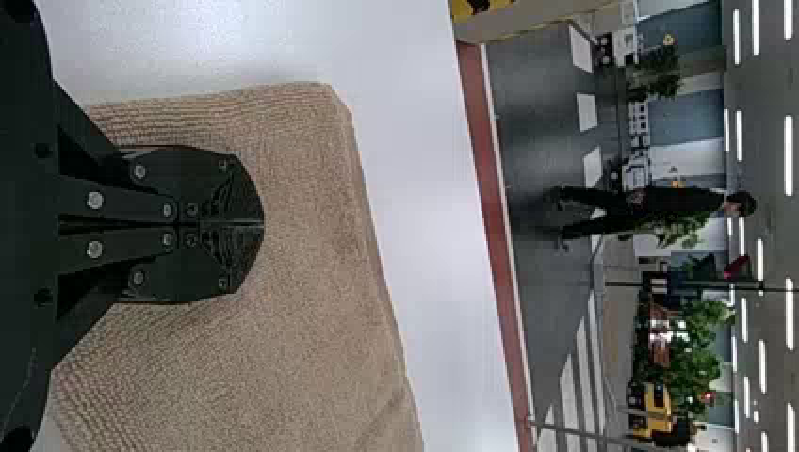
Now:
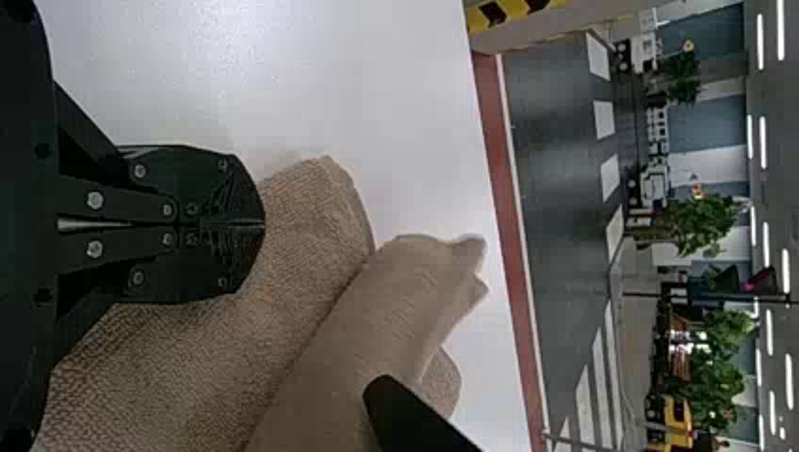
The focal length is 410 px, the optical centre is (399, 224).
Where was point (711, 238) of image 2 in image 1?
[690, 228]
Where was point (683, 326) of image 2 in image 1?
[662, 315]
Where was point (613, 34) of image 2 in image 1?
[595, 28]
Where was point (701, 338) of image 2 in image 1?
[680, 326]
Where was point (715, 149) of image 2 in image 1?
[693, 142]
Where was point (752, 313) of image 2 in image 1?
[728, 302]
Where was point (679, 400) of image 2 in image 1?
[659, 386]
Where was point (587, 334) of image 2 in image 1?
[570, 324]
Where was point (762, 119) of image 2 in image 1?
[738, 113]
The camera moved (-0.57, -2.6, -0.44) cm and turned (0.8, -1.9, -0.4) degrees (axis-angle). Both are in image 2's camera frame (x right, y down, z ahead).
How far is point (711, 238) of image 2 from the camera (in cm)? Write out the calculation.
Same point in image 1: (690, 228)
Lens distortion: small
With the camera's turn undone = (690, 228) rotated by (-0.8, 1.9, 0.4) degrees = (711, 236)
Parallax in y = 236 - 238 = -2 px, too small to triangulate
Estimated depth: about 743.0 cm
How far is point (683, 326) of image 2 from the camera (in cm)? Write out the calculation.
Same point in image 1: (662, 315)
Lens distortion: small
With the camera's turn undone = (662, 315) rotated by (-0.8, 1.9, 0.4) degrees = (682, 325)
Parallax in x = 682 - 683 = -1 px, too small to triangulate
Estimated depth: about 1106.4 cm
